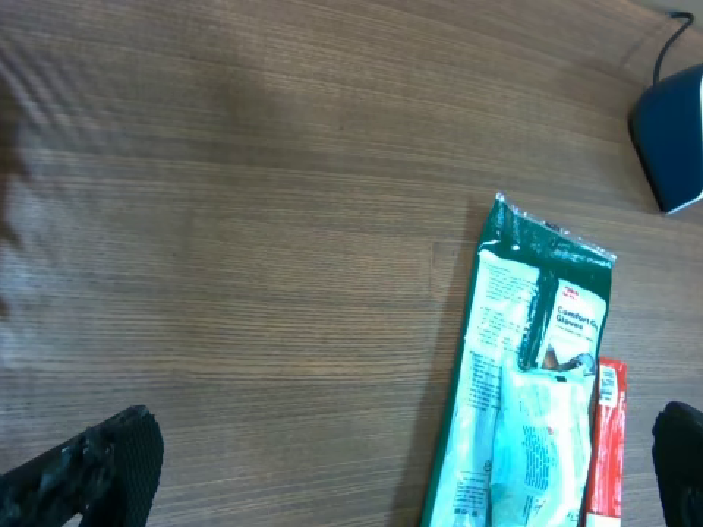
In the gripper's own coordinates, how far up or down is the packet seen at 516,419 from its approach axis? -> down 6.4 inches
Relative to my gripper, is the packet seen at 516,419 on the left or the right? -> right
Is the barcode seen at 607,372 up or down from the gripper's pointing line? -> down
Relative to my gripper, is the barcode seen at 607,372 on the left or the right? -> right
